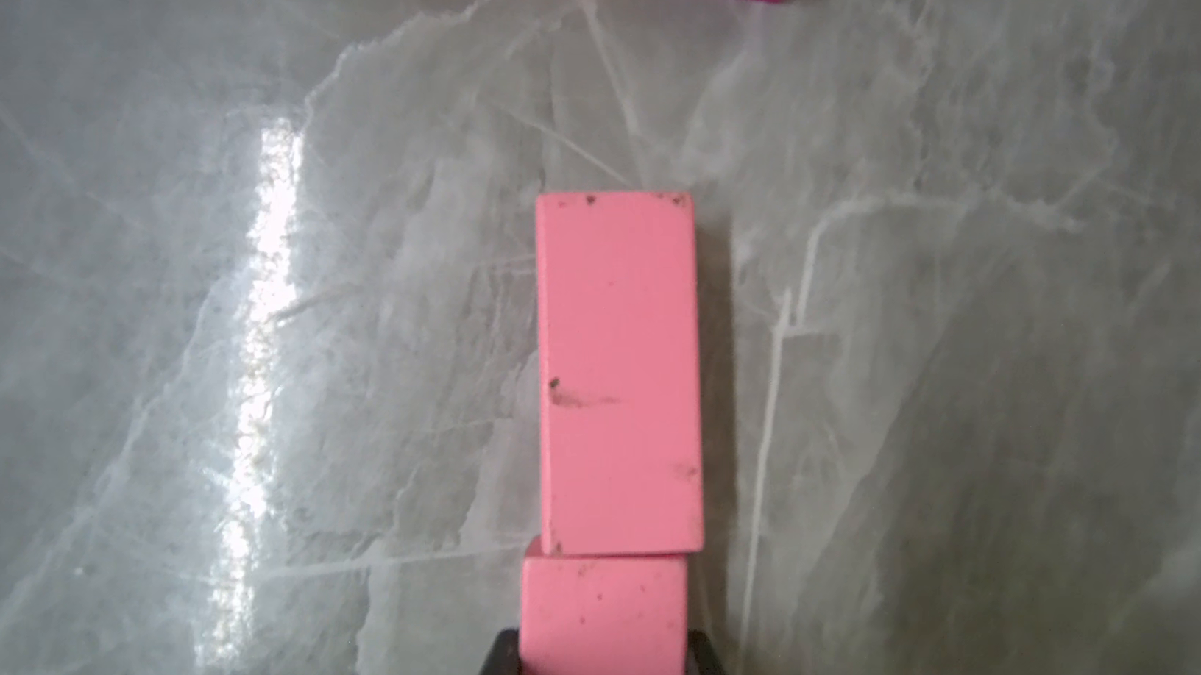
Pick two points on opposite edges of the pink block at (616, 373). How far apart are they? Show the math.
Actual size ≈ 2.7 cm
Edge pixels: (541, 375), (697, 372)
Size in pixels = sqrt((697 - 541)^2 + (375 - 372)^2) = 156 px
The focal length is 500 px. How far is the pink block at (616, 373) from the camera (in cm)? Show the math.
Depth = focal length * actual size / size in pixels = 500 * 2.7 / 156 = 8.7 cm
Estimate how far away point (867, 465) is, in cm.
10.4
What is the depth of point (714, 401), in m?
0.103
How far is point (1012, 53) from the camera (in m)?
0.110
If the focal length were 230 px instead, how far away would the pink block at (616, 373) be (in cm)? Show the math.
Depth = focal length * actual size / size in pixels = 230 * 2.7 / 156 = 4.0 cm
